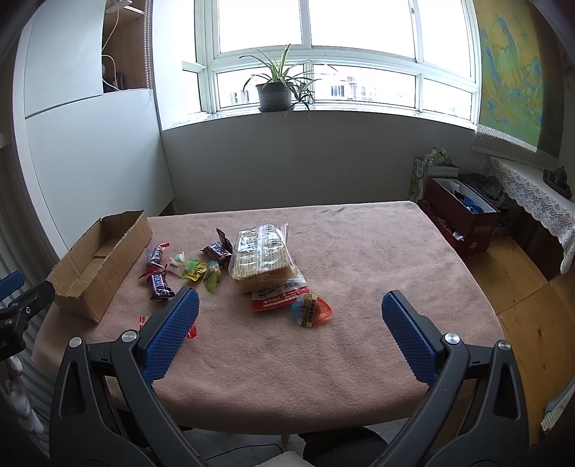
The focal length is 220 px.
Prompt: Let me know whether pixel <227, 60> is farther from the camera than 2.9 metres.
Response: no

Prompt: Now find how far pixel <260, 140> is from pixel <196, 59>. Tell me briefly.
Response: About 1.022 metres apart.

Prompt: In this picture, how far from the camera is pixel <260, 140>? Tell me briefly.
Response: Depth: 0.824 metres.

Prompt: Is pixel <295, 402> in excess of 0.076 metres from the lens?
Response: yes

